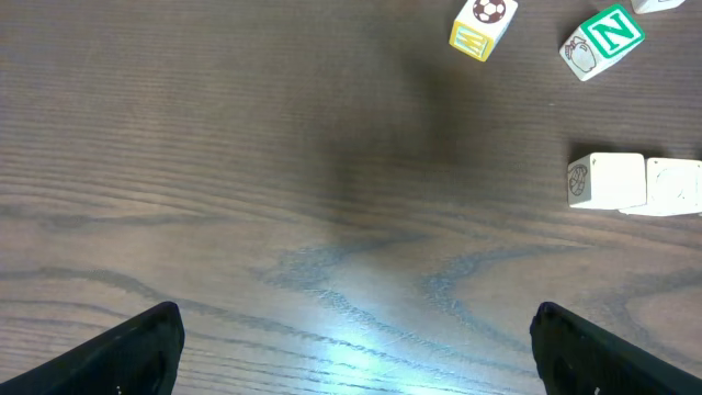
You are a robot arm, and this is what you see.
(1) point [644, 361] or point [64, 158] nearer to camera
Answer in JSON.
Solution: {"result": "point [644, 361]"}
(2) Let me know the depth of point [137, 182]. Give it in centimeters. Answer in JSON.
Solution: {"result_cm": 27.6}
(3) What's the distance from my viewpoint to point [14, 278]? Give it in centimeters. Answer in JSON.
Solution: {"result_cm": 27.7}
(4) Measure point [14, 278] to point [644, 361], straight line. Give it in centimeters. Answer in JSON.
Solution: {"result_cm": 38.5}
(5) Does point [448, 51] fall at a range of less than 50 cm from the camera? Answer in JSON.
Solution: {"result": true}
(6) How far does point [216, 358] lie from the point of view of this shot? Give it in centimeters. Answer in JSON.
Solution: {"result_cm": 25.0}
